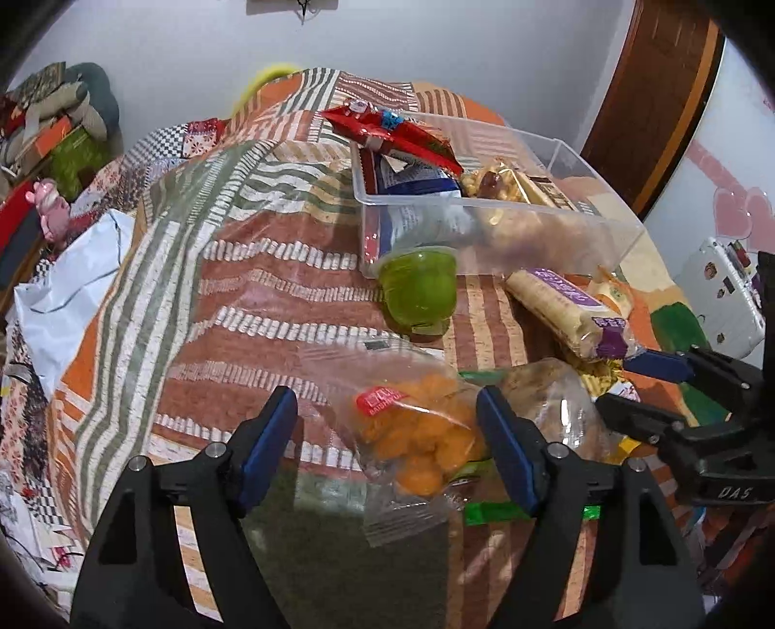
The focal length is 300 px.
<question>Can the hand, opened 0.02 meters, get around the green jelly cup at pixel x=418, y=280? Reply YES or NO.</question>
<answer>NO.</answer>
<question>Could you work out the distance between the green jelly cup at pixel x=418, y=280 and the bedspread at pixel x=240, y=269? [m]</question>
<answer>0.133 meters.</answer>
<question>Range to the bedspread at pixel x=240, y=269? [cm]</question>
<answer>20.3 centimeters.</answer>
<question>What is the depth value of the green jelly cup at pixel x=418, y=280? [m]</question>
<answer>0.168 meters.</answer>
